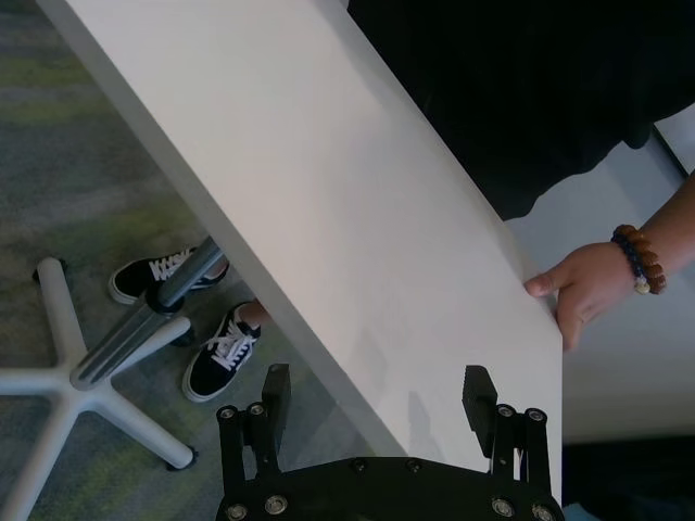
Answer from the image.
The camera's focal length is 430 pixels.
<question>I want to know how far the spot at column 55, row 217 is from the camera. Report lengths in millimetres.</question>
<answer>942</answer>
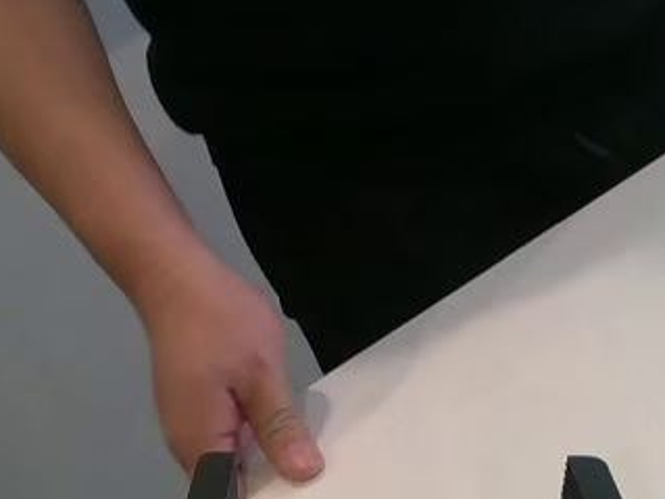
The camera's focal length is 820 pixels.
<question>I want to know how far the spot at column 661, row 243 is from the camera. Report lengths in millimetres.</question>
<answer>390</answer>
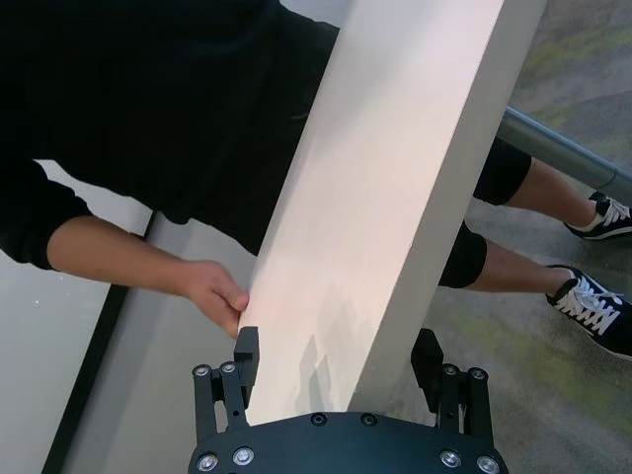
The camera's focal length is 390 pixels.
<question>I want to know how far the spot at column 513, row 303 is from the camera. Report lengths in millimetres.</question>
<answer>1071</answer>
